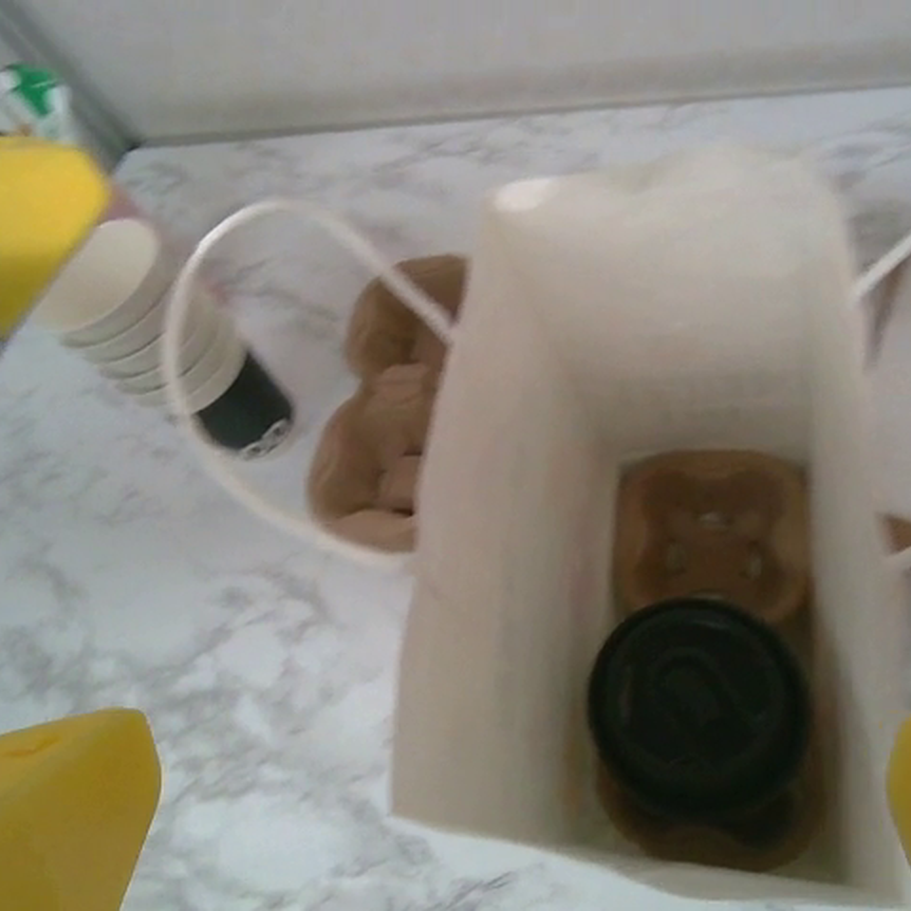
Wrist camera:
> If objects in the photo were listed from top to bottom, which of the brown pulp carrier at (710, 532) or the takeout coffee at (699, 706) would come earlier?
the brown pulp carrier
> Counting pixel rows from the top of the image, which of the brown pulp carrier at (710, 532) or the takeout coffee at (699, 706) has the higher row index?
the takeout coffee
